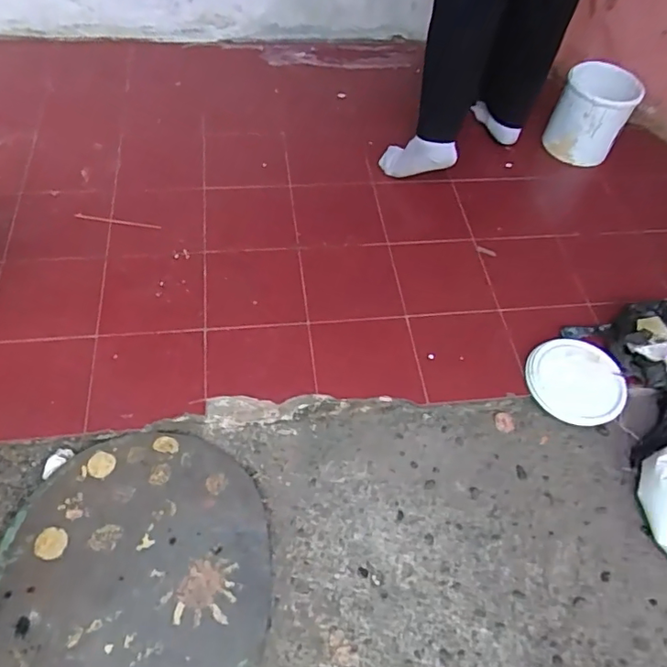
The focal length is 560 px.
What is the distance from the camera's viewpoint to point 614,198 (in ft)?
4.69

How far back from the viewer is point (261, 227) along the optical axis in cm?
127.7

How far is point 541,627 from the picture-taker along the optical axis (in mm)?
868

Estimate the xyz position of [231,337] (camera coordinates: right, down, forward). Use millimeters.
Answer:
(-200, 8, 1090)

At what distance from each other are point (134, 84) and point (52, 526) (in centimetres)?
120.6

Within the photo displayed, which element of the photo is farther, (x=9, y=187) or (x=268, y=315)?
(x=9, y=187)

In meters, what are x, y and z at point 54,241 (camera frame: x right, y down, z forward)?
(-0.597, -0.197, 1.193)

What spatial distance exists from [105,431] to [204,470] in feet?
0.63

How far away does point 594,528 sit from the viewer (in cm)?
96.9

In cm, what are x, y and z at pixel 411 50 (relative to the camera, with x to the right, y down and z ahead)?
(23.5, -84.8, 167.1)

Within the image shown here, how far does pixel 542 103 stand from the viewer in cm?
151.5

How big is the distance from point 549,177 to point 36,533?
1391 millimetres

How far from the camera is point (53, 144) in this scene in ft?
4.68

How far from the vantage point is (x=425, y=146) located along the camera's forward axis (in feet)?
4.21

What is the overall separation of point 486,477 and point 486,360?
0.755 ft

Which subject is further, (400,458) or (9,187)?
(9,187)

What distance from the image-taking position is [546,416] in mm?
1064

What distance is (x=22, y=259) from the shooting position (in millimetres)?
1164

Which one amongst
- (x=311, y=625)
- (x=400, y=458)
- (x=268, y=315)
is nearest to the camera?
(x=311, y=625)

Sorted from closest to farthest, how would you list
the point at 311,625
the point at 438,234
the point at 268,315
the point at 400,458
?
the point at 311,625 < the point at 400,458 < the point at 268,315 < the point at 438,234

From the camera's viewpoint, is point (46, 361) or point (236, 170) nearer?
point (46, 361)

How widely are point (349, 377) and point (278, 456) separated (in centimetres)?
19.6

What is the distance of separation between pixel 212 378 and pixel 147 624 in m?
0.41
